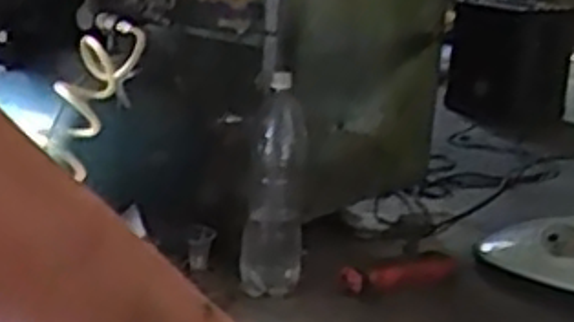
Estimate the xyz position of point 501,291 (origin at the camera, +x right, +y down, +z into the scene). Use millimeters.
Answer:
(329, 201, 1593)

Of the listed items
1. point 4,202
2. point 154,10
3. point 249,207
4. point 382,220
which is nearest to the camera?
point 4,202

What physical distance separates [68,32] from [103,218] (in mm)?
977

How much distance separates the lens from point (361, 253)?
1.743 metres

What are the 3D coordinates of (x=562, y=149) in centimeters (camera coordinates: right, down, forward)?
(65.9, -2.8, 251.0)

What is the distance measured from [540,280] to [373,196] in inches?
12.15

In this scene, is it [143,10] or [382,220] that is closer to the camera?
[143,10]

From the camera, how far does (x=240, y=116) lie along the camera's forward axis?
5.241 feet

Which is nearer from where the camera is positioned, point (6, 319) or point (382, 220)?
point (6, 319)

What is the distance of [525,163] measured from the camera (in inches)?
95.53

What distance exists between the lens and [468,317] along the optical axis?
1.556m

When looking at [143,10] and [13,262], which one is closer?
[13,262]

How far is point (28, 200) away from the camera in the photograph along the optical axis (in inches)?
13.42

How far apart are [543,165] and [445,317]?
94.8 cm

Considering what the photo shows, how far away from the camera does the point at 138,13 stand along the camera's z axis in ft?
4.371

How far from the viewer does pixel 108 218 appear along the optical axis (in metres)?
0.353

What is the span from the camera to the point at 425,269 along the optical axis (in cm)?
159.8

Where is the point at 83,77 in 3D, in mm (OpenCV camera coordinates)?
(-251, -103, 1256)

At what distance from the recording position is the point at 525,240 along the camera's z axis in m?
1.715

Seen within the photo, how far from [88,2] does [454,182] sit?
1.150m

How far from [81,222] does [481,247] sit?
1.428 m

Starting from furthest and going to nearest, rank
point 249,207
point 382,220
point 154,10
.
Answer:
point 382,220
point 249,207
point 154,10

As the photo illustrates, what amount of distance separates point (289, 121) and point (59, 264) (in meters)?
1.133
